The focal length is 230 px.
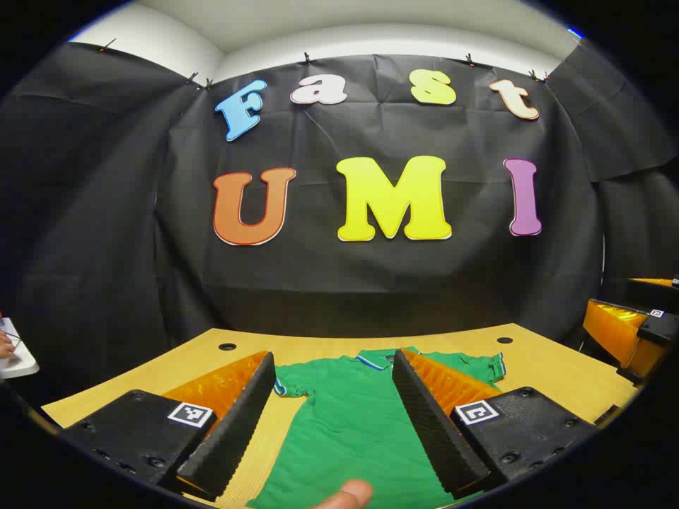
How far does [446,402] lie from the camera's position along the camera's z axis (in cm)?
7.0

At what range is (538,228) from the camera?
532 millimetres

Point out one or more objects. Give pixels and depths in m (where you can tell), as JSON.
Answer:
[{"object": "wooden table", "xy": [556, 374]}, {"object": "green polo shirt", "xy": [351, 423], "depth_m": 0.289}]

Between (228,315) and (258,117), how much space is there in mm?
890

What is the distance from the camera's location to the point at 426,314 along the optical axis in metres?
0.65

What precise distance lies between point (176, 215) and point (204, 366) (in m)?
0.62

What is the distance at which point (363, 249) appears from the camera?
0.68 meters

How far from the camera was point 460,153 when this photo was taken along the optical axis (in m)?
0.60

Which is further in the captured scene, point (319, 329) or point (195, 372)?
point (319, 329)

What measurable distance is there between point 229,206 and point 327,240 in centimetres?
38.7

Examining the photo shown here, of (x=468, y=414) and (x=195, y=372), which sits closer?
(x=468, y=414)

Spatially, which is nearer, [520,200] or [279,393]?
[279,393]

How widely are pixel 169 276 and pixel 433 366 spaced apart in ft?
3.03

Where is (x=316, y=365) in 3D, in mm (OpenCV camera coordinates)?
(-60, 314, 504)

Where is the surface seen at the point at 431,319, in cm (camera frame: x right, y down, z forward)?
(29.0, 23.3, 65.1)

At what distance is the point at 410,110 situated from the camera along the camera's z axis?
64.9cm

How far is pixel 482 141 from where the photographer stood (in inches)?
23.38

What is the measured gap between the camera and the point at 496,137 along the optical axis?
593 millimetres
